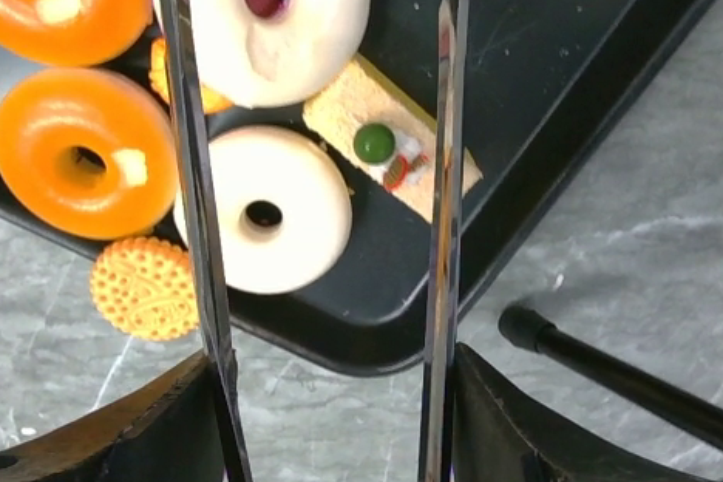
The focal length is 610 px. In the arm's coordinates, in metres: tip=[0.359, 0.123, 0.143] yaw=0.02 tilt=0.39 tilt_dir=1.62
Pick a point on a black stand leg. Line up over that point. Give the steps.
Black stand leg: at (627, 390)
Where the gripper would land: (354, 203)
Error right in the image ≈ 0.103 m
Error up in the image ≈ -0.057 m
Image right, in the arm's axes = (cos(yaw), sin(yaw)) = (cos(0.02), sin(0.02)) = (1.000, 0.020)
Image up, in the arm's axes = (-sin(yaw), cos(yaw)) = (-0.020, 1.000)
Move = error right × image right + error up × image up = 0.103 × (1.000, 0.020) + (-0.057) × (-0.020, 1.000) = (0.104, -0.055) m
New position = tip + move = (0.359, 0.123) + (0.104, -0.055) = (0.463, 0.068) m
Length of the move = √(0.104² + (-0.055)²) = 0.118 m
Lined up already (within 0.02 m)? 0.118 ≥ 0.02, so no
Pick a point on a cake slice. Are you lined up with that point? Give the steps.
Cake slice: at (388, 141)
Where the gripper would land: (354, 203)
Error right in the image ≈ 0.014 m
Error up in the image ≈ 0.031 m
Image right, in the arm's axes = (cos(yaw), sin(yaw)) = (cos(0.02), sin(0.02)) = (1.000, 0.020)
Image up, in the arm's axes = (-sin(yaw), cos(yaw)) = (-0.020, 1.000)
Move = error right × image right + error up × image up = 0.014 × (1.000, 0.020) + 0.031 × (-0.020, 1.000) = (0.013, 0.031) m
New position = tip + move = (0.359, 0.123) + (0.013, 0.031) = (0.372, 0.154) m
Length of the move = √(0.013² + 0.031²) = 0.034 m
Lined up (within 0.02 m)? 0.034 ≥ 0.02, so no
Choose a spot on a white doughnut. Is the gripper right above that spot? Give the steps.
White doughnut: at (264, 204)
Where the gripper would land: (354, 203)
Error right in the image ≈ -0.037 m
Error up in the image ≈ -0.003 m
Image right, in the arm's axes = (cos(yaw), sin(yaw)) = (cos(0.02), sin(0.02)) = (1.000, 0.020)
Image up, in the arm's axes = (-sin(yaw), cos(yaw)) = (-0.020, 1.000)
Move = error right × image right + error up × image up = -0.037 × (1.000, 0.020) + (-0.003) × (-0.020, 1.000) = (-0.037, -0.004) m
New position = tip + move = (0.359, 0.123) + (-0.037, -0.004) = (0.322, 0.119) m
Length of the move = √((-0.037)² + (-0.004)²) = 0.037 m
Lined up (within 0.02 m)? 0.037 ≥ 0.02, so no
